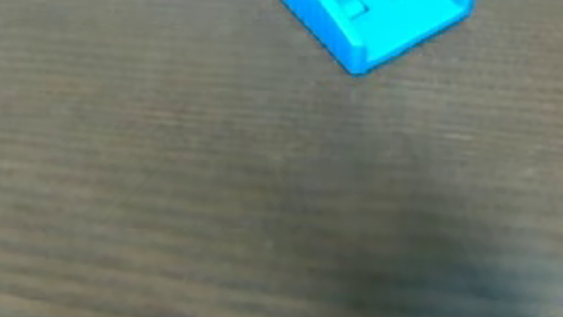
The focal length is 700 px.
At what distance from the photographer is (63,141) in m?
0.234

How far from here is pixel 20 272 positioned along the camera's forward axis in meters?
0.208

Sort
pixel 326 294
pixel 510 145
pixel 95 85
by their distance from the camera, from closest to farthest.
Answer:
pixel 326 294, pixel 510 145, pixel 95 85

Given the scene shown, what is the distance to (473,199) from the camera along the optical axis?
208 millimetres

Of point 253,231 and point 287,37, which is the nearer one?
point 253,231

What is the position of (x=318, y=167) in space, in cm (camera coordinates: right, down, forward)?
(1.2, 0.3, 21.9)

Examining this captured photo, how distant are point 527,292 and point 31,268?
143mm

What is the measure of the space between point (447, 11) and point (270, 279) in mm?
112

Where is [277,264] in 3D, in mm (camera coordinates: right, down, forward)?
(-1, 31, 202)

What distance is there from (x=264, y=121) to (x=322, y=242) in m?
0.048

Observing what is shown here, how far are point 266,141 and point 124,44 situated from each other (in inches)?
2.68

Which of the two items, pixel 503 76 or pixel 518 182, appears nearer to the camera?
pixel 518 182

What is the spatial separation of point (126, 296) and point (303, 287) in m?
0.050

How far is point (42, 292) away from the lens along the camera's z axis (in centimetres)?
20.3

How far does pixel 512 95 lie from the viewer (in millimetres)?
229

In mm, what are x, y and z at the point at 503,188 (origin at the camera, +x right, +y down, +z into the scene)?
(68, 9, 210)

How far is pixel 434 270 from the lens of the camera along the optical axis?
7.73 inches

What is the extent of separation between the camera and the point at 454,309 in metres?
0.189

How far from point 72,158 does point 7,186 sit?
2.1cm

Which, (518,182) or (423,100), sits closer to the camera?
(518,182)

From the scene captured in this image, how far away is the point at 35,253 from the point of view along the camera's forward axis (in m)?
0.211

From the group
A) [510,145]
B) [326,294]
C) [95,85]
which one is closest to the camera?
[326,294]

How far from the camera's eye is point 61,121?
0.780 feet
